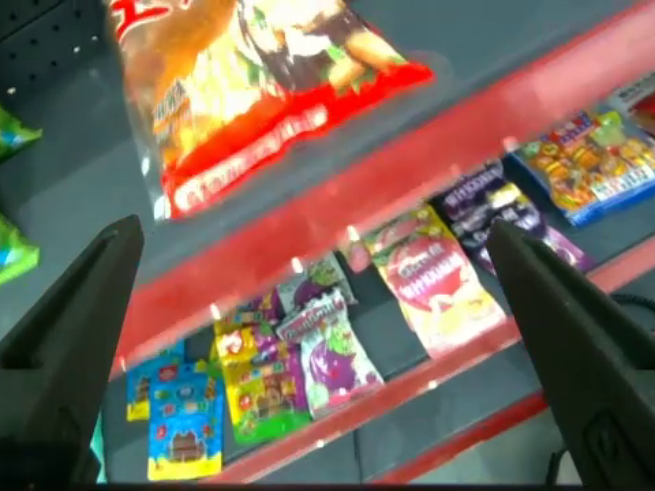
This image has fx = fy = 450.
depth of the red snack bag at pixel column 258, row 82: 25 cm.
the spot at column 633, row 355 camera depth: 9 cm.
measured distance the spot at column 247, row 336 to the red snack bag at pixel column 258, row 82: 48 cm.
closer to camera (the spot at column 160, row 408 vs the spot at column 399, row 145): The spot at column 399, row 145.
